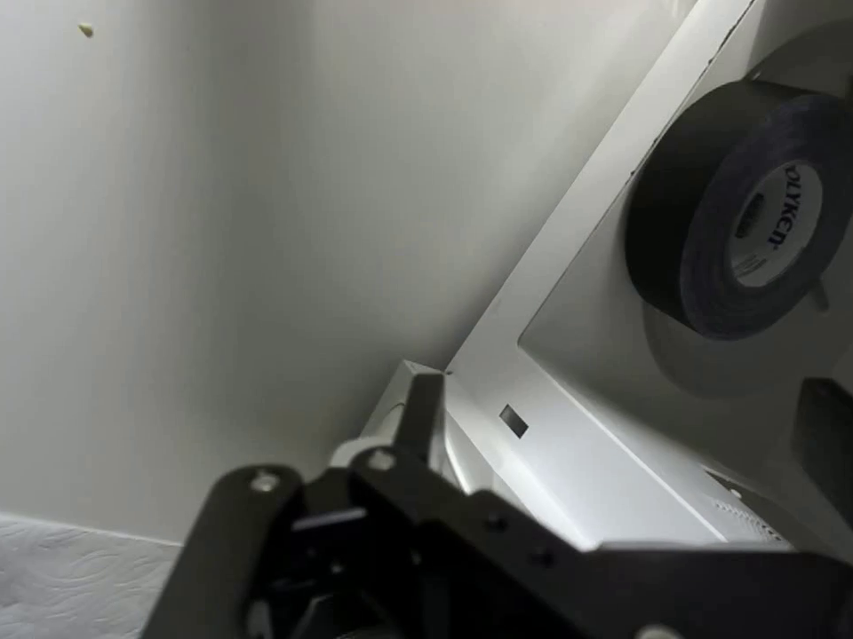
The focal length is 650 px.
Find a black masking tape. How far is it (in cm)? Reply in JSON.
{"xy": [744, 196], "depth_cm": 35.7}
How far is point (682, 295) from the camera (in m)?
0.37
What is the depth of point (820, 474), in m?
0.15
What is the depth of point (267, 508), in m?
0.10
